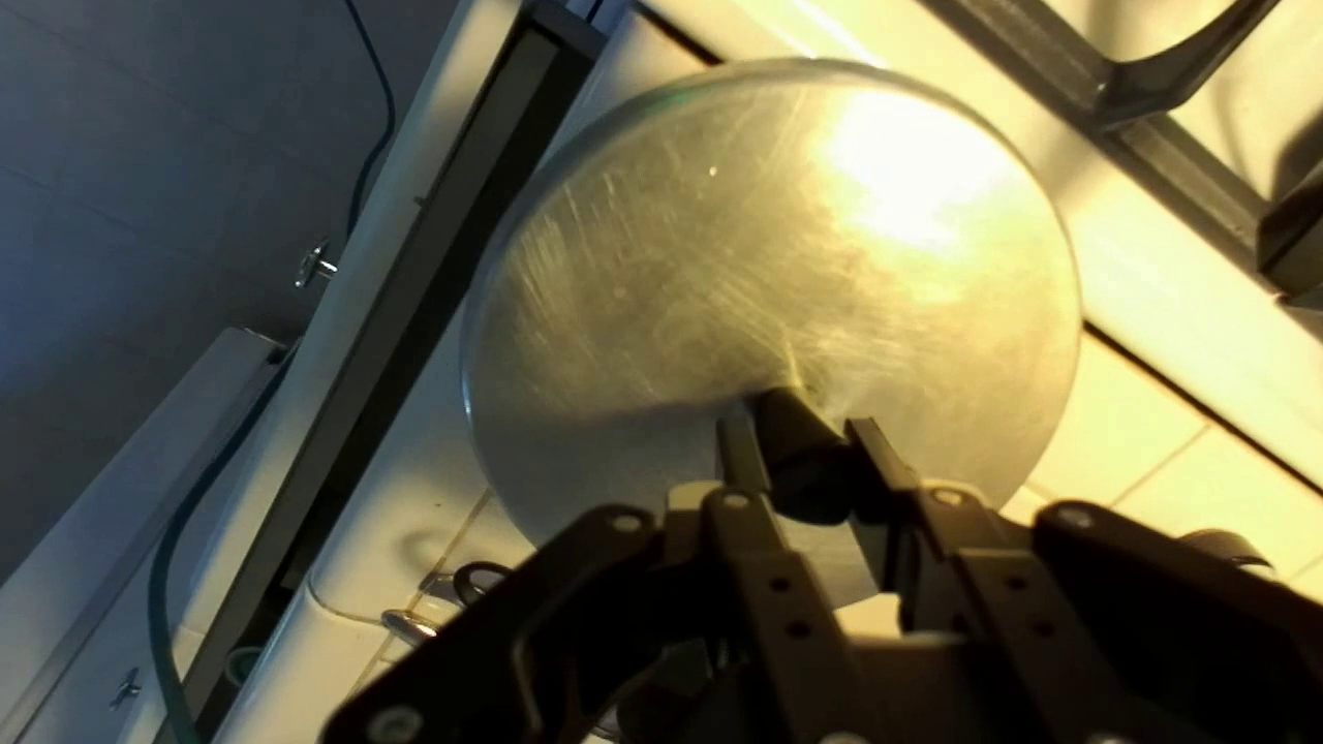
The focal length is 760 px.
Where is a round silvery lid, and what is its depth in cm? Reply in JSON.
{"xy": [770, 301], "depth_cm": 17.0}
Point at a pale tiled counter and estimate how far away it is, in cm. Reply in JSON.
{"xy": [1127, 434], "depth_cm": 29.6}
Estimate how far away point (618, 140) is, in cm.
15.1
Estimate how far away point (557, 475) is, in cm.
19.3
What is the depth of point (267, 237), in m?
1.19
